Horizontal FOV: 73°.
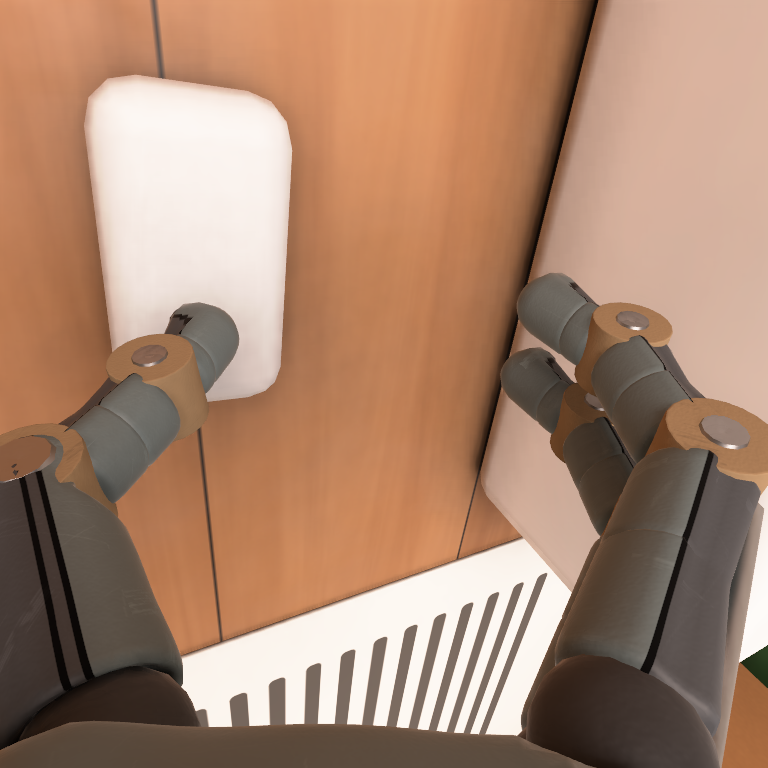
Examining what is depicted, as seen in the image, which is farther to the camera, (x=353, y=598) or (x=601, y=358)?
(x=353, y=598)

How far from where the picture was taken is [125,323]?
0.14 meters

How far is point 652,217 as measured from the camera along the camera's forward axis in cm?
15.8

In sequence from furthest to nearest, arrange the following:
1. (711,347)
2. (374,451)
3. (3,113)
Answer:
(374,451)
(711,347)
(3,113)

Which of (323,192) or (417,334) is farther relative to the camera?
(417,334)

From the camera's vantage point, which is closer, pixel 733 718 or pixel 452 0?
pixel 452 0

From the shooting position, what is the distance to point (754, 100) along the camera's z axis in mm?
129

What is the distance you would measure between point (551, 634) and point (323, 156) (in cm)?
42.7

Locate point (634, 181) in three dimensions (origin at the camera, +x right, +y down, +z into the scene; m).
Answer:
(0.078, -0.063, 0.162)

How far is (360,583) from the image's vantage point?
0.938 ft

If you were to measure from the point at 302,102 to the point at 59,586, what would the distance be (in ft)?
0.46

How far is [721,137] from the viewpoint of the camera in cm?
13.7

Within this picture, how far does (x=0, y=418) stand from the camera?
0.16 meters

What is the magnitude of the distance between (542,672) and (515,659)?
1.378 feet

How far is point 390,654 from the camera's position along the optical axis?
1.099 ft

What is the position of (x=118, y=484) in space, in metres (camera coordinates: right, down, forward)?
(-0.043, 0.016, 0.084)

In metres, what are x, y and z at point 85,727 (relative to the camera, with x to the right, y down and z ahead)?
(-0.026, 0.030, 0.045)

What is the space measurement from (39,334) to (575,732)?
0.542 feet

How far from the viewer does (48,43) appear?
122 millimetres

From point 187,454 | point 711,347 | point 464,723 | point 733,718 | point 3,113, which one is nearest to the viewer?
point 3,113

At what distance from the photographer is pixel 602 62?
165 mm

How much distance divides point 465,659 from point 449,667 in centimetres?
1.4

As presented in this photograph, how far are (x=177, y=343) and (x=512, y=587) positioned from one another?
1.079ft
